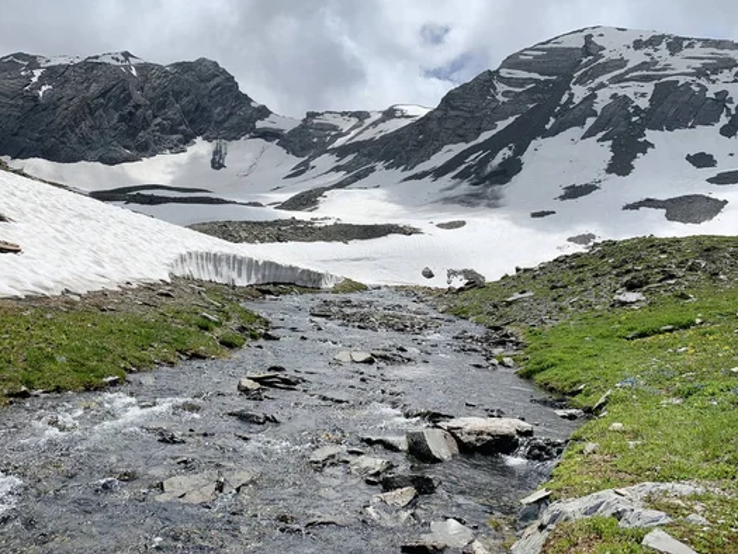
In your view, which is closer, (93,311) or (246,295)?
(93,311)

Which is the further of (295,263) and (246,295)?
(295,263)

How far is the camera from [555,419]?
59.2ft

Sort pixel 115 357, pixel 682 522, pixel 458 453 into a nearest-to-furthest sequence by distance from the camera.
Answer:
1. pixel 682 522
2. pixel 458 453
3. pixel 115 357

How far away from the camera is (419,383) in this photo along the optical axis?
2230 cm

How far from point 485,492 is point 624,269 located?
38.4 meters

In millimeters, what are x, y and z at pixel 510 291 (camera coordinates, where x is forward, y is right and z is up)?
(52775, 13542, -1405)

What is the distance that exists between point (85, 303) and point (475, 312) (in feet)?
105

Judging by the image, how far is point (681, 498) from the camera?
378 inches

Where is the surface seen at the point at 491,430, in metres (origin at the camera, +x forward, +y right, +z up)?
(15.21, 3.34, -4.21)

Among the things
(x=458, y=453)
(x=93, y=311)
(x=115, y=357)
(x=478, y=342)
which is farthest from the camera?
(x=478, y=342)

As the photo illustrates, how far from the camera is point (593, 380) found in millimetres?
21420

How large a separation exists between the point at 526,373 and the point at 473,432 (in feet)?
35.4

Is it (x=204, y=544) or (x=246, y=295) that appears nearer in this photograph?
(x=204, y=544)

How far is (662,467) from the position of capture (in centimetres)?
1122

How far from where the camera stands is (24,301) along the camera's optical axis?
20.7m

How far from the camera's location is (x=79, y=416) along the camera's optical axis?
14.1 meters

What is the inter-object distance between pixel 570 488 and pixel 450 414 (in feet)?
22.7

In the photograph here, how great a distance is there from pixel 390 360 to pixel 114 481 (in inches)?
654

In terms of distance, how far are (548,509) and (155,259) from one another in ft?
98.5

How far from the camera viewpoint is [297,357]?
25.4m

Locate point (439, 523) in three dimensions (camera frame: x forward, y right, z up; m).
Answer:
(10.57, 1.33, -4.68)

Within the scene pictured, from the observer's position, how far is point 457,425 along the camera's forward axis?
15.6m
